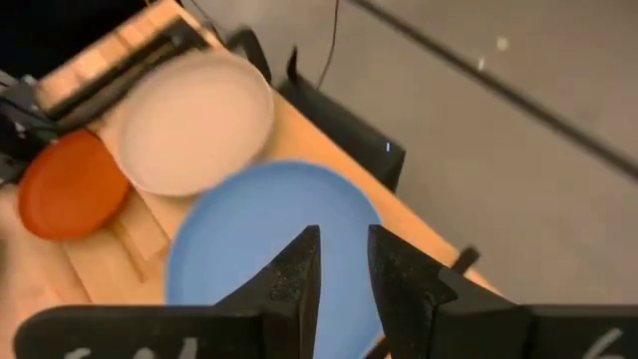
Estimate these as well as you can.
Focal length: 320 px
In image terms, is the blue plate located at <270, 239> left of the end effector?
Yes
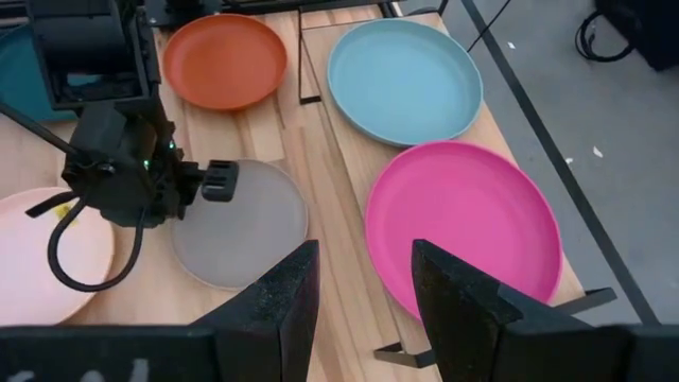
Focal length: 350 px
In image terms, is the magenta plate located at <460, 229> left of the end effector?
No
